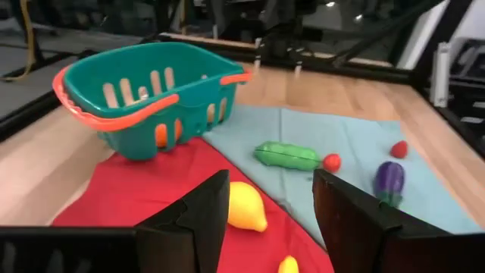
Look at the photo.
Prompt: If the red cloth seen at <133, 188> gets towed away from the middle of the image, which side goes first, left or right?
Response: Left

Prompt: Is the blue cloth seen at <361, 139> closest to the left or right edge of the photo?
Response: Right

Prompt: To push the blue cloth seen at <361, 139> aside, should the gripper travel along the left or right part of the frame?
Response: Right

